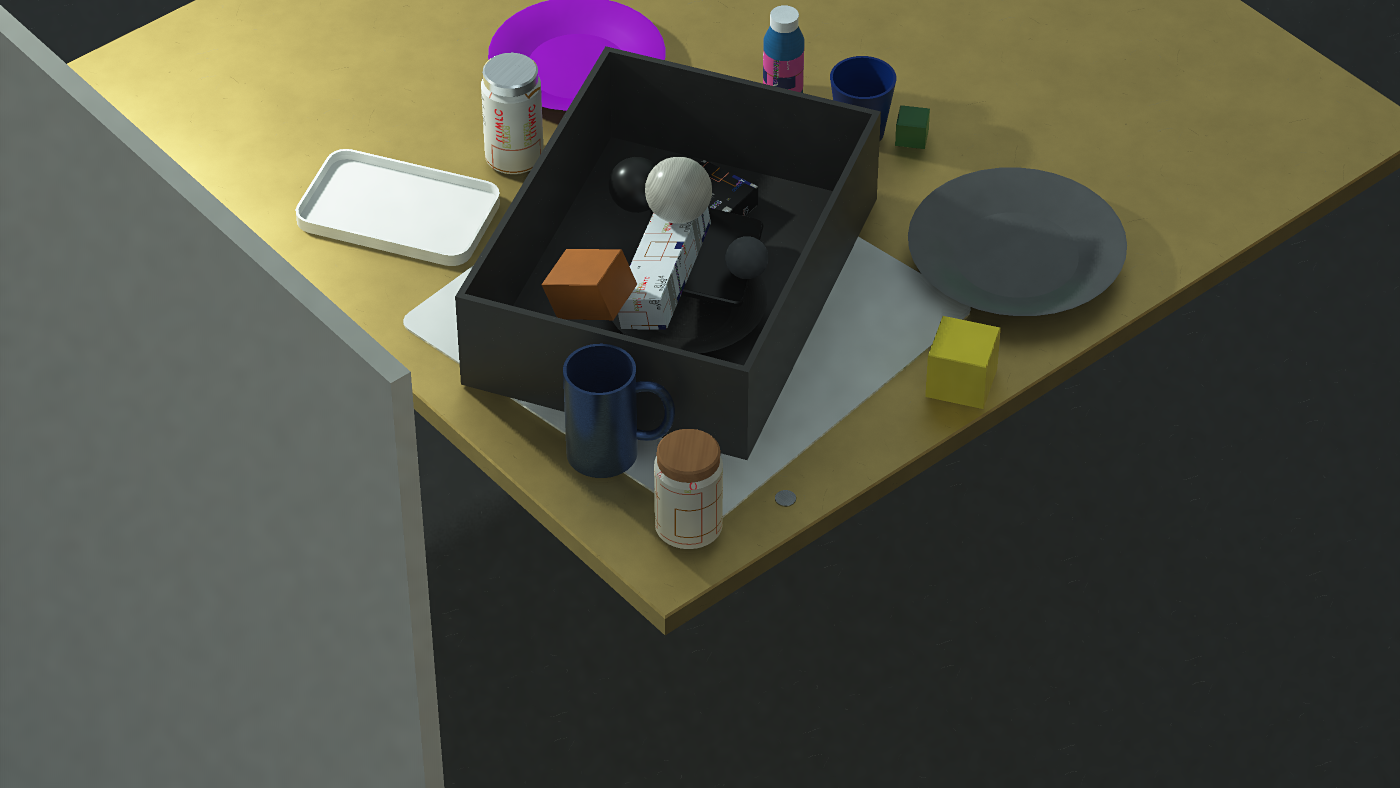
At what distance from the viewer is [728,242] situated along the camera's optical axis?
11.983 feet

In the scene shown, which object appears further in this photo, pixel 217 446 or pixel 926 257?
pixel 926 257

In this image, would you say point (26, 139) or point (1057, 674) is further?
point (1057, 674)

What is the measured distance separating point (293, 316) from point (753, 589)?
171.4cm

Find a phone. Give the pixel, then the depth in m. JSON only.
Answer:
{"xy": [712, 260], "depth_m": 3.626}

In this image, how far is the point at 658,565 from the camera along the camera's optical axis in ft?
11.155

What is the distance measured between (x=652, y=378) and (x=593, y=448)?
0.088m

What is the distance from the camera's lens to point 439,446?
4.769m

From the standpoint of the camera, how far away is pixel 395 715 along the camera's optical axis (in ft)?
10.498

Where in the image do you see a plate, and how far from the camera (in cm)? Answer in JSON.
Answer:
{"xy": [1017, 241], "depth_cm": 370.9}

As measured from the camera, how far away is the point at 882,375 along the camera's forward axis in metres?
3.574

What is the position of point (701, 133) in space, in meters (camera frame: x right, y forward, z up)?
(0.002, 3.771, 0.272)

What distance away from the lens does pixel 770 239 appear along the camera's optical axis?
3709 millimetres

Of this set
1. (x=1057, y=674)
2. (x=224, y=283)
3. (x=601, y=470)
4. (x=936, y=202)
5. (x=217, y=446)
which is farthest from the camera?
(x=1057, y=674)

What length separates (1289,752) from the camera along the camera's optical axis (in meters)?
4.404

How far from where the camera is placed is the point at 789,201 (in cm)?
375.0

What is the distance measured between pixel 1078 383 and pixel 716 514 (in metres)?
1.549

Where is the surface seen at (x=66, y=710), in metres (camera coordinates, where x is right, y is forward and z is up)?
(-0.699, 3.985, -0.349)

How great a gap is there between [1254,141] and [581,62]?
2.381 ft
